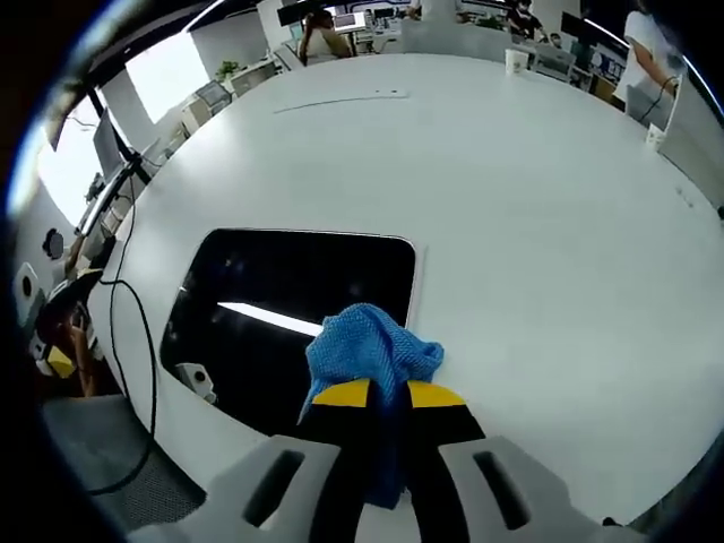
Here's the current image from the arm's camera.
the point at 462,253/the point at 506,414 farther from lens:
The point at 462,253.
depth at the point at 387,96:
34 cm.
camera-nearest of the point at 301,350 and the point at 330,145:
The point at 301,350.
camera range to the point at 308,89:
46 cm.
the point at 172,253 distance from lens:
22 cm.
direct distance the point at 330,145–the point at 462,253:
22 cm.
